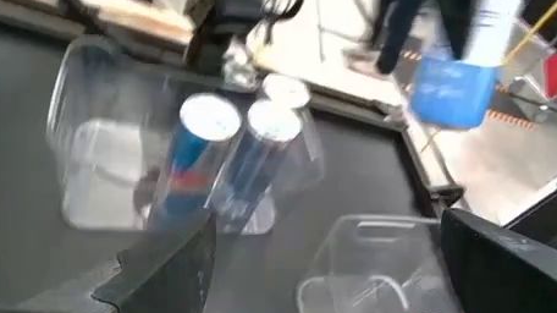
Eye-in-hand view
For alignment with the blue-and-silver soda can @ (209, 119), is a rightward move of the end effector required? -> no
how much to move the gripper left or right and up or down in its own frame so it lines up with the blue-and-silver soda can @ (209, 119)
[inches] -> The sideways and vertical offset from the gripper's axis to the blue-and-silver soda can @ (209, 119) is 3.2 in to the left and 1.3 in down.
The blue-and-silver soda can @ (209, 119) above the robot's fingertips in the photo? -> Yes.
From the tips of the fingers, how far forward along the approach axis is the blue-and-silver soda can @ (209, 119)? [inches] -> Depth-wise, along the approach, the blue-and-silver soda can @ (209, 119) lies in front of the fingers by 9.5 in.
